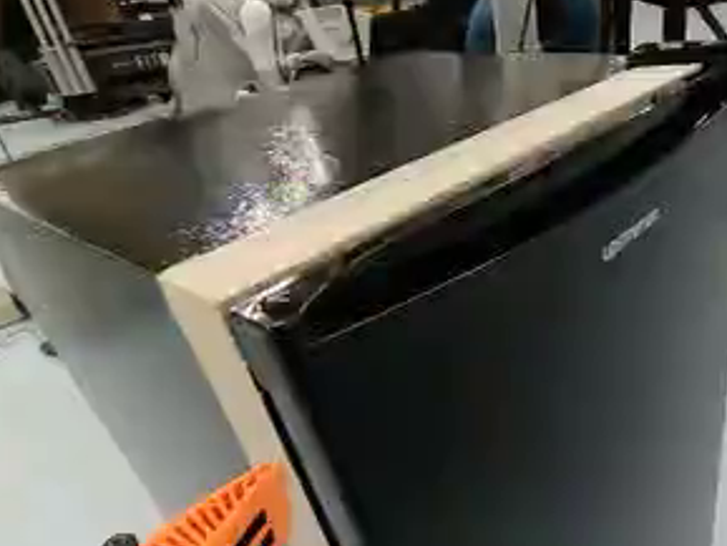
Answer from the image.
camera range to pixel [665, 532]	52.0 centimeters
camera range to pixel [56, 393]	190.3 centimeters
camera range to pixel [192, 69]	337.8 centimeters
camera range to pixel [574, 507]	38.0 centimeters
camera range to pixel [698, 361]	47.7 centimeters
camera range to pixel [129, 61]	619.1 centimeters
